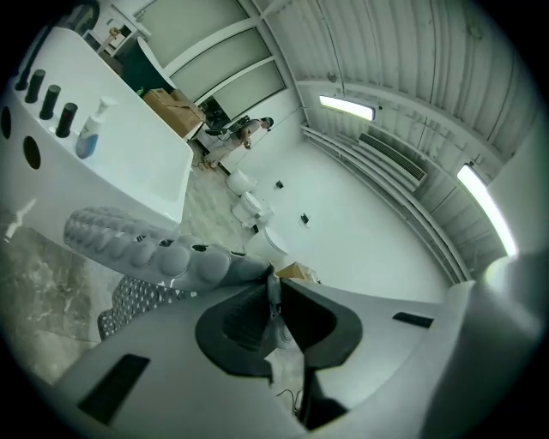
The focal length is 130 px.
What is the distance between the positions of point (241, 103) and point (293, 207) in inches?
106.65

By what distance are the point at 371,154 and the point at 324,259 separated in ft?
6.448

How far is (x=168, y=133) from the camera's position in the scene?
0.615 m

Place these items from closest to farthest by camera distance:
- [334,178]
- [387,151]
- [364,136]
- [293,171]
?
1. [387,151]
2. [364,136]
3. [334,178]
4. [293,171]

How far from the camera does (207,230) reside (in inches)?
55.18

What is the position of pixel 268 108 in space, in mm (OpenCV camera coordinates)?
(-104, -2633, 2585)

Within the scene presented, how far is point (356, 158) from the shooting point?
6.996ft

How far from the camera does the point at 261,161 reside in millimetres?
3523

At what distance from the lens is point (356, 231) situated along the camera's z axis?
6.441 feet

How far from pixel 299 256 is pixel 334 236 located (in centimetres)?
69.5

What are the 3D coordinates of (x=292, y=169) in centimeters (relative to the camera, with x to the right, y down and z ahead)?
(49.7, -122.2, 314.9)

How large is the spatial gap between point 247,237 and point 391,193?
2.595m

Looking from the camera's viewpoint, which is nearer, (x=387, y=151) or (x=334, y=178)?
(x=387, y=151)

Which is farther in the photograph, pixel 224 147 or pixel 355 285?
pixel 224 147

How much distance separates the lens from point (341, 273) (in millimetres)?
1807

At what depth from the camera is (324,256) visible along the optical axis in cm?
202.3

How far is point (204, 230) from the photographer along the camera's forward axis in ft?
4.453

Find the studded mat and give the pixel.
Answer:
(147, 249)
